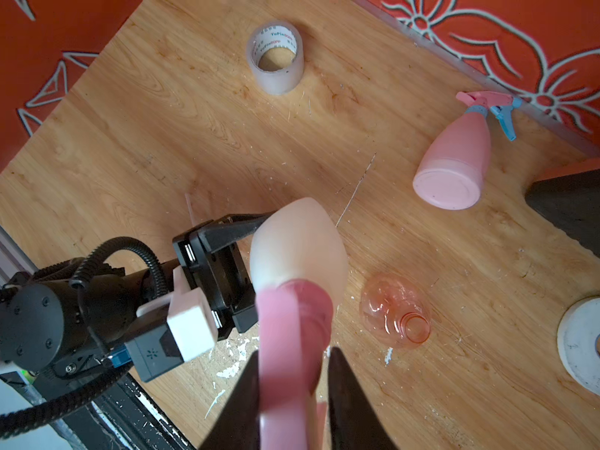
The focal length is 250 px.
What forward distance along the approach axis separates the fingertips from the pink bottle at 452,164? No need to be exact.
0.25 m

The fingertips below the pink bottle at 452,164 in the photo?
Yes

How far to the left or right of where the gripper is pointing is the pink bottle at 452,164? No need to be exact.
Right: 0.19 m

